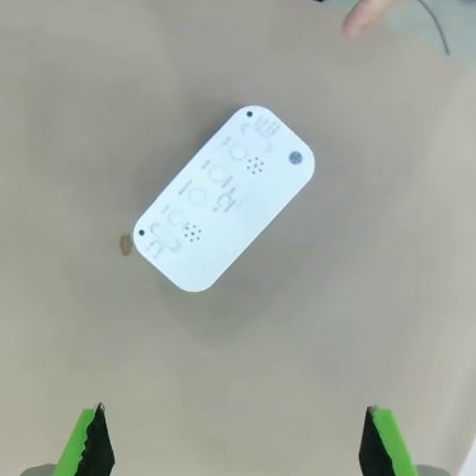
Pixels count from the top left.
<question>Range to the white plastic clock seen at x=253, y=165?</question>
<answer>30.8 centimetres</answer>
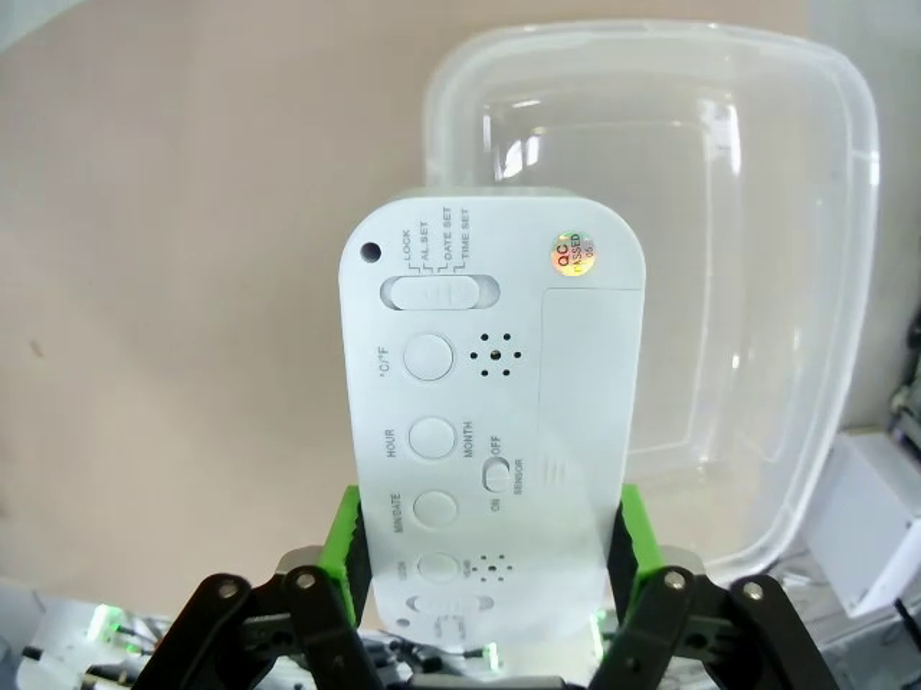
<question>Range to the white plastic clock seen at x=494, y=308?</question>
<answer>10.4 centimetres</answer>
